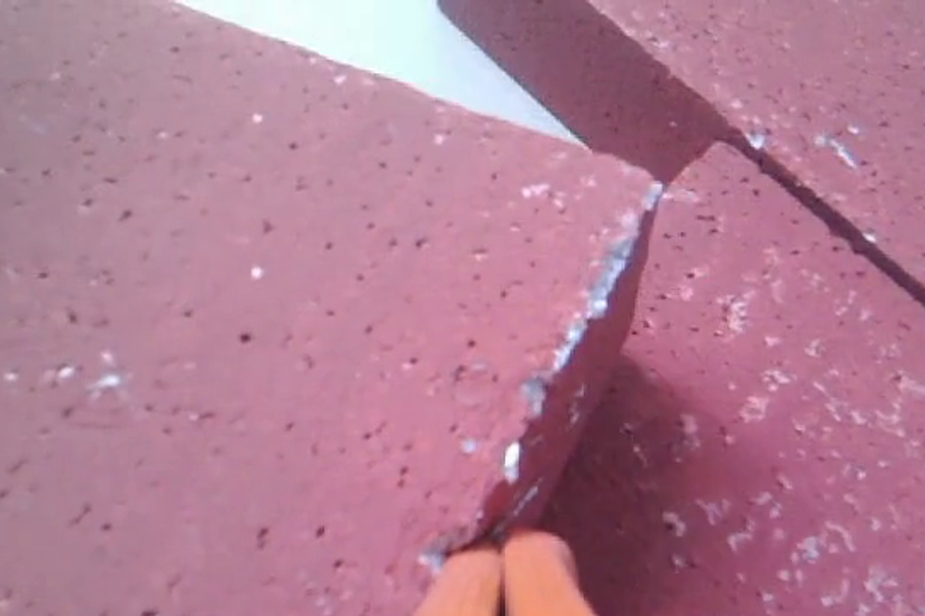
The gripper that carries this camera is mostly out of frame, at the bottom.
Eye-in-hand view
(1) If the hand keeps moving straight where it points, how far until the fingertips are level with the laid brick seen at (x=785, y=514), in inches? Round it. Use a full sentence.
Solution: The forward offset of the laid brick seen at (x=785, y=514) from the gripper's fingertips along the tool axis is 2 inches.
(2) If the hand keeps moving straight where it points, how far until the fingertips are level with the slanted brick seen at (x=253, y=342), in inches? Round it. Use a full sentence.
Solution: The forward offset of the slanted brick seen at (x=253, y=342) from the gripper's fingertips along the tool axis is 1 inch.
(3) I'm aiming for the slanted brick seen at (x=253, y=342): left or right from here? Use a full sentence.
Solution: In this image, the slanted brick seen at (x=253, y=342) sits on the gripper's left.
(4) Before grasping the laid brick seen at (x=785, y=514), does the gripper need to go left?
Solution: no
